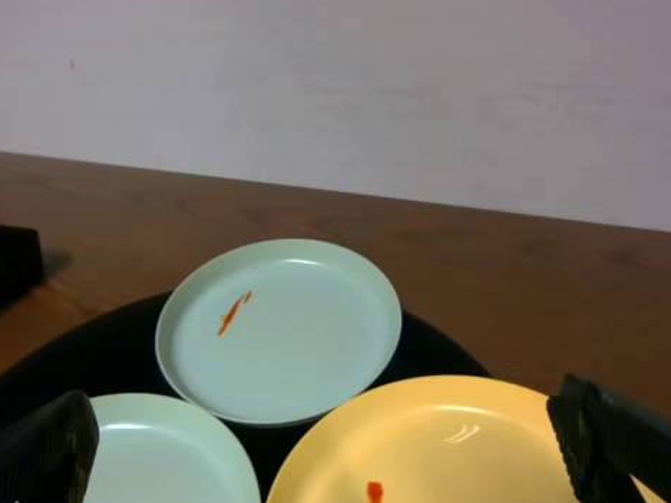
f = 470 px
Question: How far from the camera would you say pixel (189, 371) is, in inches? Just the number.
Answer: 13

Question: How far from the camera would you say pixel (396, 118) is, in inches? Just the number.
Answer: 23

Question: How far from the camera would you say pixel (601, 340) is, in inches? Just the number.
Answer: 15

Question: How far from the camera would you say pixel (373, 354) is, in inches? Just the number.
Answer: 13

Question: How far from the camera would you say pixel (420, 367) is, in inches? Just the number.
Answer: 13

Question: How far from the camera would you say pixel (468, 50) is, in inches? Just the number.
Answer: 21

